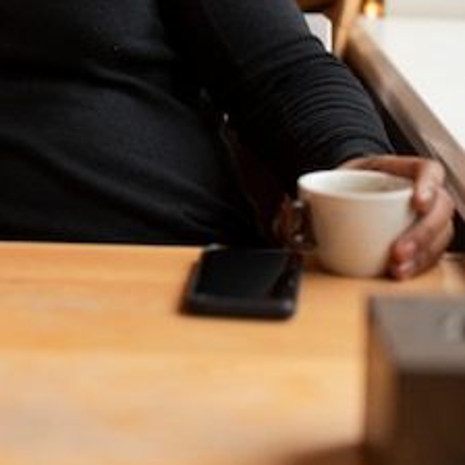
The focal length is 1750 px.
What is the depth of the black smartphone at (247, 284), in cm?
127.6
